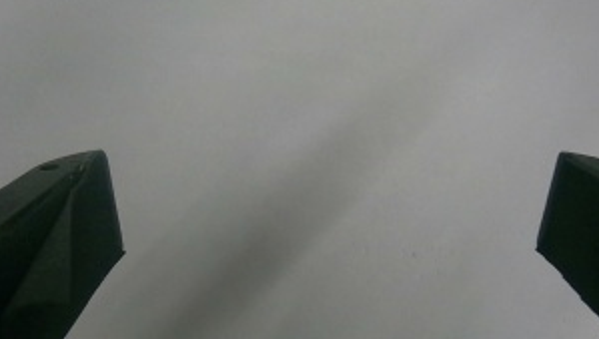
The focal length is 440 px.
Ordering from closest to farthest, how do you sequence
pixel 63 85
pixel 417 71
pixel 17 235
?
pixel 17 235 → pixel 63 85 → pixel 417 71

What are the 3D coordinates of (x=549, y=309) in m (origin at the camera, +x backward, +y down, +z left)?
(-0.172, 0.058, -0.103)

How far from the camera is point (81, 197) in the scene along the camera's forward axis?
76 millimetres

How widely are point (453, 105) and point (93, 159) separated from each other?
0.413ft

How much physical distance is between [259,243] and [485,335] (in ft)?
0.32

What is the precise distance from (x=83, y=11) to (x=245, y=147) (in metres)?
0.06

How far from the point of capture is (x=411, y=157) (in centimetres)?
15.7

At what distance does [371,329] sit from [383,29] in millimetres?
107

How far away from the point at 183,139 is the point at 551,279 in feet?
0.51

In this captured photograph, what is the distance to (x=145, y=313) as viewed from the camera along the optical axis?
0.14 m

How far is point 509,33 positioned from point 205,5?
0.11 metres

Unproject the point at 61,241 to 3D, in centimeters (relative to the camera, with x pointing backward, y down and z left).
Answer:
(-7.1, 1.2, 3.9)

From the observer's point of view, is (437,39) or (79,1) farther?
(437,39)

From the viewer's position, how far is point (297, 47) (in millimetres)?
147

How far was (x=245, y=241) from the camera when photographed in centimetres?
14.5

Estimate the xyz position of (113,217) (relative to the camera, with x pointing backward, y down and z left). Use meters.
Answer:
(-0.086, 0.010, 0.037)

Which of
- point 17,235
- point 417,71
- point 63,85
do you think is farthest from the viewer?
point 417,71

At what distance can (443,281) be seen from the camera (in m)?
0.16

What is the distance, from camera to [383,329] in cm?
15.6

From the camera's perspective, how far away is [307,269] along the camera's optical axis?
0.15 m

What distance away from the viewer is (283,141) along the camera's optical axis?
0.482 ft

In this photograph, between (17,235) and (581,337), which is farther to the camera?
(581,337)
